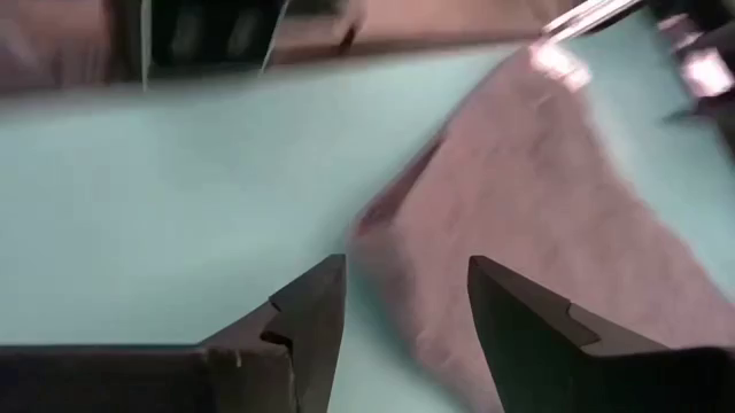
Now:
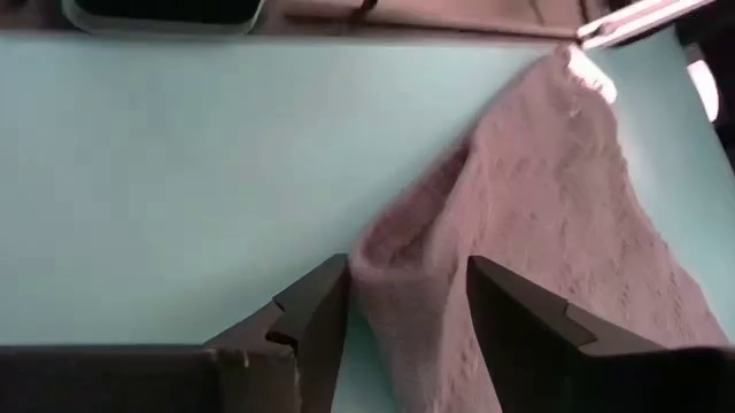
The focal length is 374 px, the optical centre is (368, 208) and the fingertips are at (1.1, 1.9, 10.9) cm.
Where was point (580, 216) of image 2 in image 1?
[557, 188]
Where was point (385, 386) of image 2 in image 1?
[387, 333]
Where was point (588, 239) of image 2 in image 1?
[567, 206]
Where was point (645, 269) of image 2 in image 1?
[629, 230]
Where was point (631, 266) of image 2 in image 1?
[613, 228]
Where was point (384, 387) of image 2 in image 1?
[386, 334]
